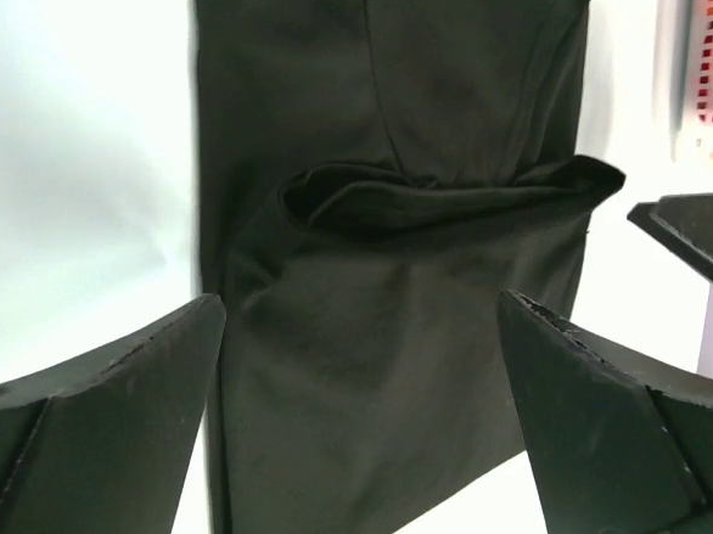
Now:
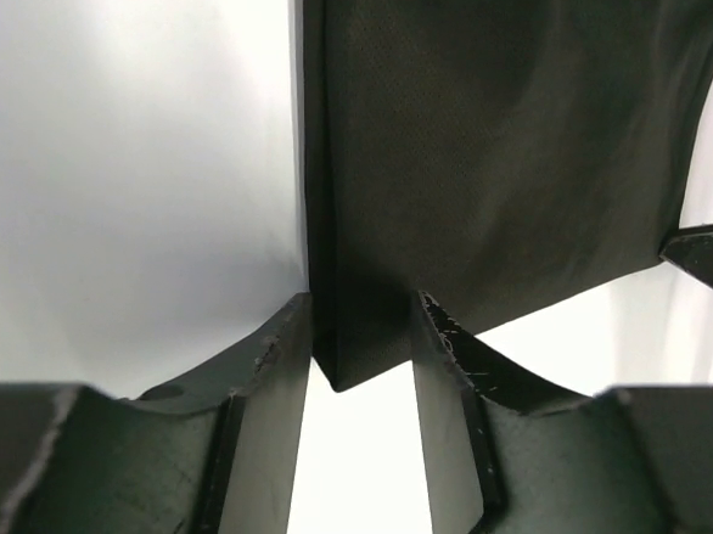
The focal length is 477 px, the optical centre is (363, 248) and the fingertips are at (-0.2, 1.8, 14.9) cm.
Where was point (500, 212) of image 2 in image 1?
[377, 458]
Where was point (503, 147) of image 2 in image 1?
[373, 419]
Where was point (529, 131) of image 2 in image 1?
[398, 398]
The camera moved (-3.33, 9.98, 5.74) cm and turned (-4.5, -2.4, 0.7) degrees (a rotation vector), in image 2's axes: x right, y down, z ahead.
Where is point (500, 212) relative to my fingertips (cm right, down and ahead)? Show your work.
Match in image 1: (377, 458)
Lens distortion: small
Corrected for the turn = (377, 458) rotated by (4.5, 2.4, -0.7) degrees = (399, 415)
Shift in y = 415 - 212 = 203 px
Pixels from centre = 415 - 248 = 167 px
Depth = (focal length * move down - pixels from centre * move ahead) / shift = (477 * 9.98 - 167 * 5.74) / 203 = (4760.46 - 958.58) / 203 = 3801.88 / 203 = 18.7 cm
Right of the camera = (x - centre x) * depth / focal length = (500 - 363) * 18.7 / 477 = 5.4 cm
Down from the camera = (y - centre y) * depth / focal length = (212 - 248) * 18.7 / 477 = -1.4 cm
Offset = (right, down, depth) - fingertips = (5.4, -1.4, 18.7) - (-0.2, 1.8, 14.9) = (5.6, -3.2, 3.8) cm
If I closed now, would that point be between the fingertips? no
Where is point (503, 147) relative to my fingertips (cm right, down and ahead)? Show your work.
Match in image 1: (373, 419)
Lens distortion: small
Corrected for the turn = (373, 419) rotated by (4.5, 2.4, -0.7) degrees = (394, 378)
Shift in y = 378 - 147 = 231 px
Pixels from centre = 378 - 248 = 130 px
Depth = (focal length * move down - pixels from centre * move ahead) / shift = (477 * 9.98 - 130 * 5.74) / 231 = (4760.46 - 746.2) / 231 = 4014.26 / 231 = 17.4 cm
Right of the camera = (x - centre x) * depth / focal length = (503 - 363) * 17.4 / 477 = 5.1 cm
Down from the camera = (y - centre y) * depth / focal length = (147 - 248) * 17.4 / 477 = -3.7 cm
Offset = (right, down, depth) - fingertips = (5.1, -3.7, 17.4) - (-0.2, 1.8, 14.9) = (5.3, -5.5, 2.5) cm
If I closed now, would that point be between the fingertips? no
